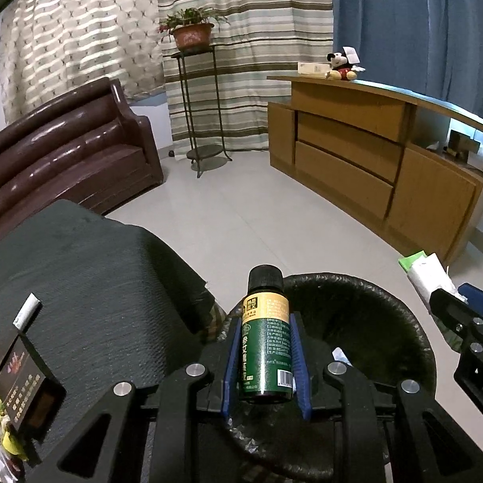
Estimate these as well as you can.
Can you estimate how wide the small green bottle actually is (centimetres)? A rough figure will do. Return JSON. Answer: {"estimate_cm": 2}
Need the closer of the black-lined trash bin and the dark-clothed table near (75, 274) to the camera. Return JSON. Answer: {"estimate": "dark-clothed table"}
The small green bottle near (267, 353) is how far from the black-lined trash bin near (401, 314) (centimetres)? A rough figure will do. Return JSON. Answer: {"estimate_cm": 22}
